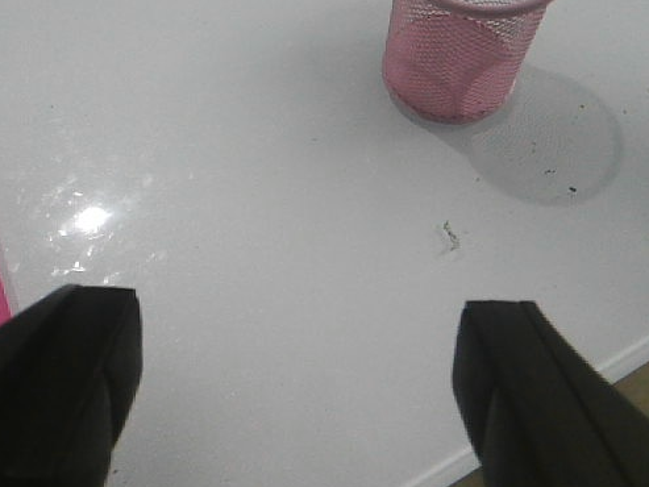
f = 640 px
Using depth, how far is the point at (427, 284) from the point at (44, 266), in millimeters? 205 mm.
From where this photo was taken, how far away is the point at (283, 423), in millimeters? 317 mm.
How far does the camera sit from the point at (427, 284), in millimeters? 343 mm.
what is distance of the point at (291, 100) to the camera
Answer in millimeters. 389 mm.
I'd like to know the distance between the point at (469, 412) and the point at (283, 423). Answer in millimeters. 223 mm.
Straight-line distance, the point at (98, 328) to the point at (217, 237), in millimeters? 258 mm.
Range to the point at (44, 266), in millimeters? 347 mm.
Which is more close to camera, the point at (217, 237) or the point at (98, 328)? The point at (98, 328).
